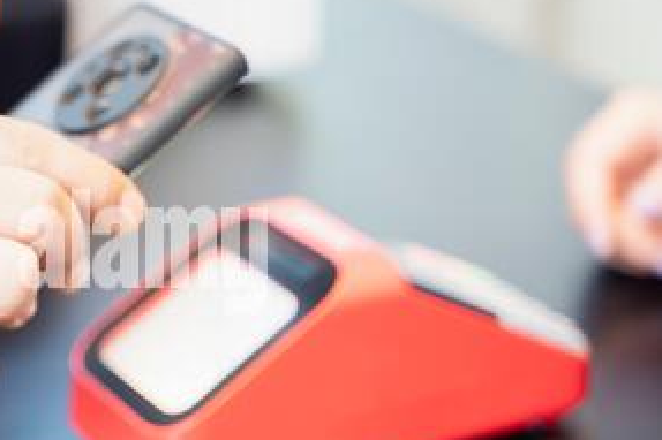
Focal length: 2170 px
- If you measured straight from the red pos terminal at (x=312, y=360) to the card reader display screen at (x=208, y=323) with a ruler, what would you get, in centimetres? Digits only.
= 3.5
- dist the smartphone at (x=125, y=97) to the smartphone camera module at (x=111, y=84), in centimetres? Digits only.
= 1.1
